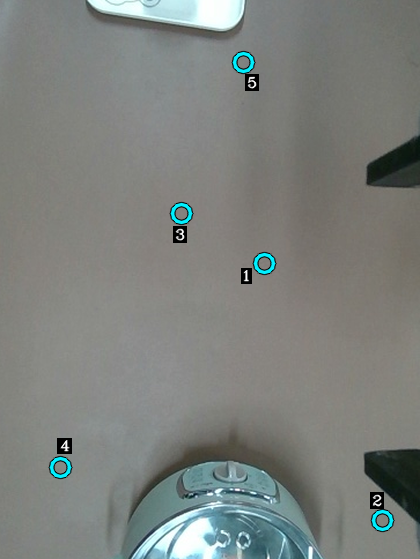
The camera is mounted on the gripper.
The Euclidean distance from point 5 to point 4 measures 24 in.
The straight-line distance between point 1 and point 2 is 16 in.
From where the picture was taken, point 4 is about 24 in away.
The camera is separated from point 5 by 25 in.
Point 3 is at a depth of 24 in.
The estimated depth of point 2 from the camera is 24 in.
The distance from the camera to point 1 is 25 in.
